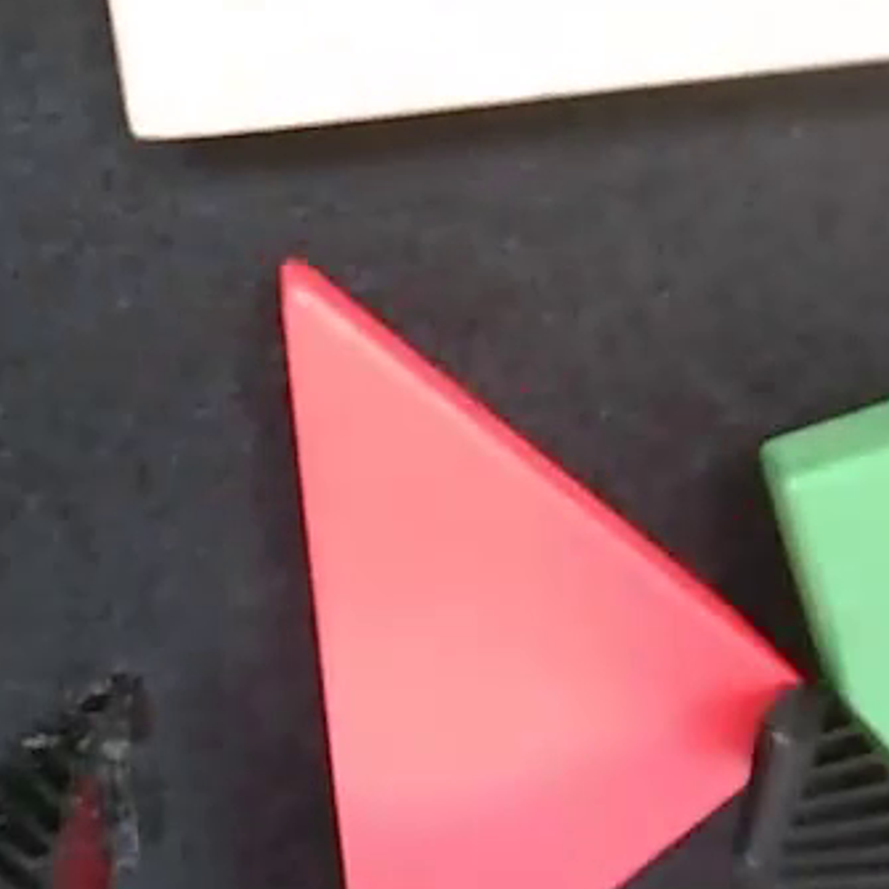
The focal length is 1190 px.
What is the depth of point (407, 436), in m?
0.11
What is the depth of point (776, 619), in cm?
12.0
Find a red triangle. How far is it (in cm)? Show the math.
Position in the image: (545, 701)
Edge pixels: (321, 672), (746, 626)
Span in the image = sqrt((746 - 321)**2 + (672 - 626)**2) = 427 px
Real span ~ 4.1 cm
Depth = focal length * real span / span in the image = 1190 * 4.1 / 427 = 11.4 cm
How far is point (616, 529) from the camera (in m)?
0.11
